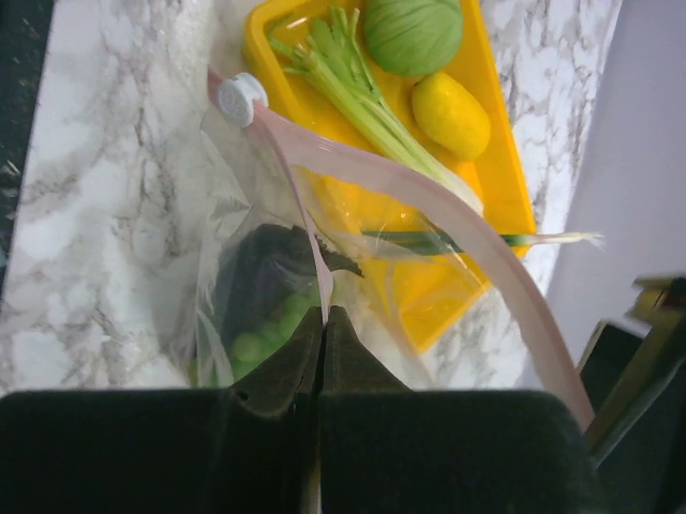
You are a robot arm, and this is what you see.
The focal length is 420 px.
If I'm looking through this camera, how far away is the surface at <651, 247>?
59.8 cm.

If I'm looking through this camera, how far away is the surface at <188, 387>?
39.9 cm.

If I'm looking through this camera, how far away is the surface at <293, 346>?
10.5 cm.

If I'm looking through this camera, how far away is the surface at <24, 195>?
30.5 cm.

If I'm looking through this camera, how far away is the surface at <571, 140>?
66.3 cm.

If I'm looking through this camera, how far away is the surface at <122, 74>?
32.5 cm.

